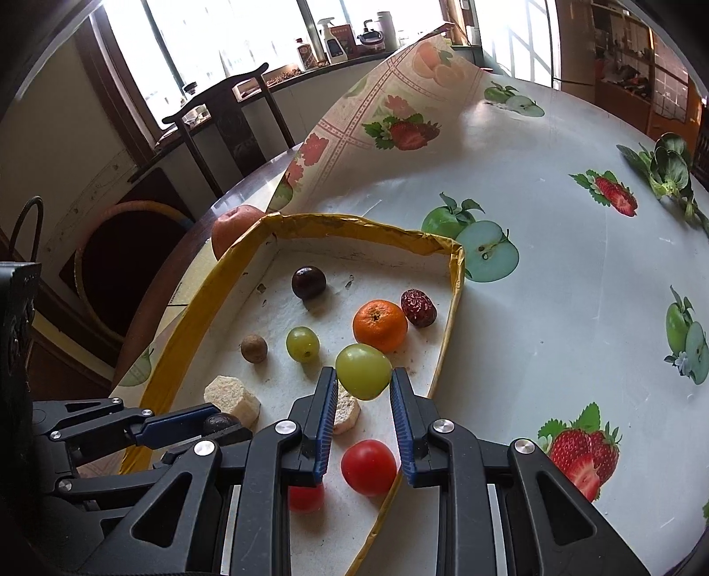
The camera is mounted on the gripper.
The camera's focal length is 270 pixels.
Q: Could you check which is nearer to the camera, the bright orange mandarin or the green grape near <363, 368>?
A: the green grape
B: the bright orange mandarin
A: A: the green grape
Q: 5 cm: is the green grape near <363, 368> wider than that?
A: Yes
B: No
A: B: No
